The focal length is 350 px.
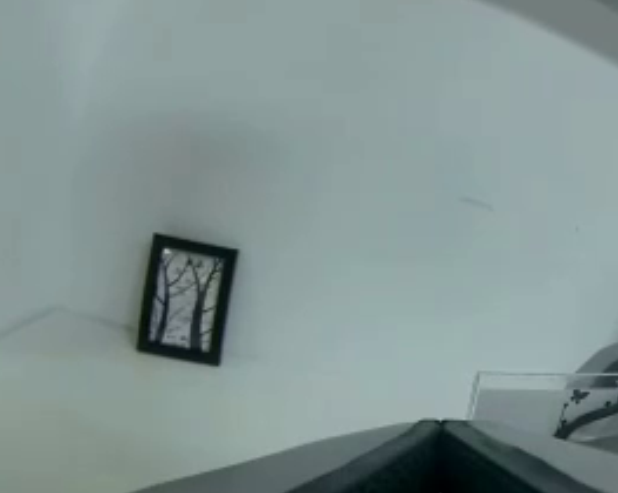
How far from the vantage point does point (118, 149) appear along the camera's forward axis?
1.581 feet

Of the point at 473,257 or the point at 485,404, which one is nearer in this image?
the point at 485,404

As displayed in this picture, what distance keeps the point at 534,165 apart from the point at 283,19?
39.7 centimetres

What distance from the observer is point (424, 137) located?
435 millimetres

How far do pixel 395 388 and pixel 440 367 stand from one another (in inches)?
2.87

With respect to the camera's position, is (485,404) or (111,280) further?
(111,280)

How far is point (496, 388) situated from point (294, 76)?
16.97 inches

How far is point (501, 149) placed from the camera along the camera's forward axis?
423 millimetres

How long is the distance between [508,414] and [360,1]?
0.495 meters

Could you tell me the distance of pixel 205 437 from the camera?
1.683 feet

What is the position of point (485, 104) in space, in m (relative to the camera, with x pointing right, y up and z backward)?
(0.226, 0.198, -0.417)

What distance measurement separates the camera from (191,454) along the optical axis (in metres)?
0.520

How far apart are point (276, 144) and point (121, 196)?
222mm

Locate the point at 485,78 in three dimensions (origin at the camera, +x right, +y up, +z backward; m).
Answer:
(0.224, 0.235, -0.412)

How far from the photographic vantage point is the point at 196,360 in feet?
1.546

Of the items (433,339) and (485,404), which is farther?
(433,339)

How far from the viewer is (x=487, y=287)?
45.3 centimetres

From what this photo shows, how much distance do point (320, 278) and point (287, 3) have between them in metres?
0.365

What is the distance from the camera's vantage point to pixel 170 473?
1.751 ft

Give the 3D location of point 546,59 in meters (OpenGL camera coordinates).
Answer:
(0.319, 0.279, -0.394)

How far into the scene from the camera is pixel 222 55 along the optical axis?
45.1 cm
